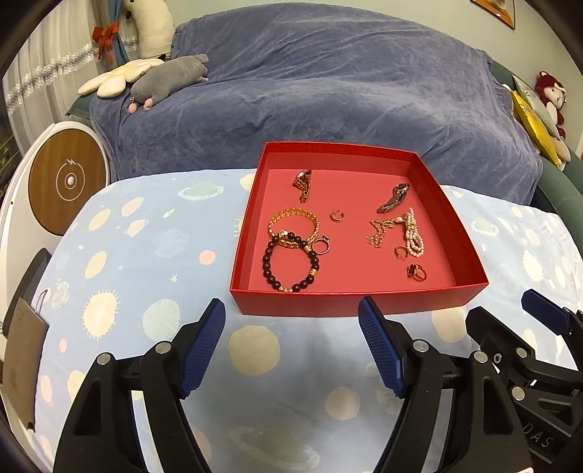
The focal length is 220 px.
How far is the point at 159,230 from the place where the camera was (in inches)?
10.53

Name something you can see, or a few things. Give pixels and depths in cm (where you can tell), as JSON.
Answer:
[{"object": "blue covered sofa", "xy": [327, 91], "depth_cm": 66.6}, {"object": "dark watch", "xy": [395, 197], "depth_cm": 29.5}, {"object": "red box", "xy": [340, 303], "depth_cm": 17.3}, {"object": "gold bangle", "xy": [294, 226]}, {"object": "gold chain", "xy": [380, 229]}, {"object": "tiny open ring", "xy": [336, 215]}]

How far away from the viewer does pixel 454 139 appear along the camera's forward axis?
621 mm

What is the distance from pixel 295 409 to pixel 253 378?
44 millimetres

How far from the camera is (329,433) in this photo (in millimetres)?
131

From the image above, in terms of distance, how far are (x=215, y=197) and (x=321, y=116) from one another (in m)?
0.544

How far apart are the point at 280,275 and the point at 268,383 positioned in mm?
106

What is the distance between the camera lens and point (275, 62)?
2.735 ft

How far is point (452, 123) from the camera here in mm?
618

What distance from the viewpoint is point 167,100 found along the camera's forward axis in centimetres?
71.0

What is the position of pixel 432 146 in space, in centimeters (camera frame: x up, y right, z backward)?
(35.8, 50.7, -65.1)

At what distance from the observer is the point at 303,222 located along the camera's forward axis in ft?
0.888

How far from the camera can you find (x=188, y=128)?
704 mm

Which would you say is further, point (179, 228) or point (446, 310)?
point (179, 228)

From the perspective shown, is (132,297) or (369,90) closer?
(132,297)

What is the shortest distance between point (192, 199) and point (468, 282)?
1.217 feet

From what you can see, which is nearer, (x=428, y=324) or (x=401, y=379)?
(x=401, y=379)

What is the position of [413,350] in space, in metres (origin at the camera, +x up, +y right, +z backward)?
(-0.040, 0.045, -0.069)
